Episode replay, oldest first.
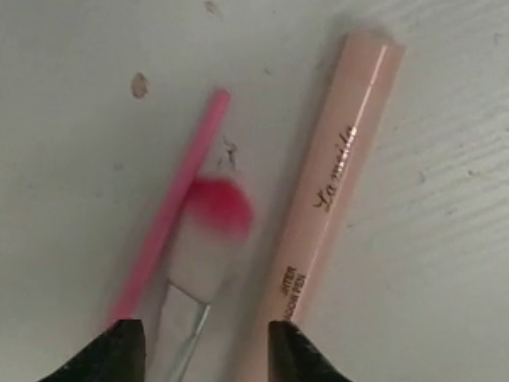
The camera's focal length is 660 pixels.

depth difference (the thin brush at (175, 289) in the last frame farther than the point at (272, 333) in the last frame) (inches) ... 1.6
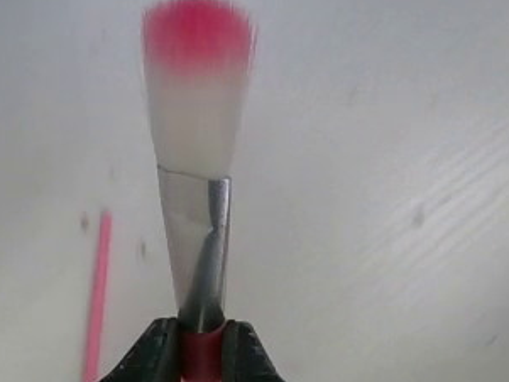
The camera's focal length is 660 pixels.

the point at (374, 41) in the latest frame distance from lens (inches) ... 10.3
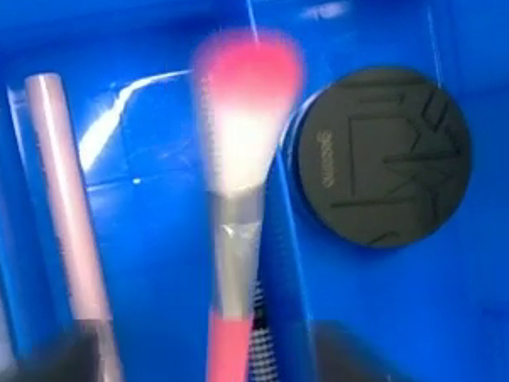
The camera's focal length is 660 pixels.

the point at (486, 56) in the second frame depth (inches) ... 10.4
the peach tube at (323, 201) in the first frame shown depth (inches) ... 6.2
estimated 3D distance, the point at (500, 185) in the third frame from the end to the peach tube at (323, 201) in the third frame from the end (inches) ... 1.7
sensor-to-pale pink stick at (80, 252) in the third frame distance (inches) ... 9.0
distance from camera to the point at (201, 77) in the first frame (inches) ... 6.2
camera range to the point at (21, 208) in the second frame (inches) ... 10.5
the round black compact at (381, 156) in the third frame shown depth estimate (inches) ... 9.0
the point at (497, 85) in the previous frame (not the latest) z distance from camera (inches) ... 10.5
